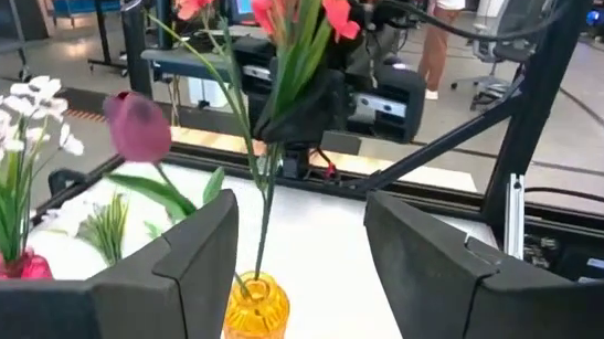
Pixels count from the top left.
Estimate the distance from the camera to the dark red tulip seen at x=139, y=127. I need it in cm. Format: JSON
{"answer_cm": 20.2}
Let's figure out how wide the dark red tulip seen at x=139, y=127 is. I need it in cm. Format: JSON
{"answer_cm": 3.1}
Camera-to-red vase seen at x=29, y=267 range, in cm? Format: JSON
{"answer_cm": 34.2}
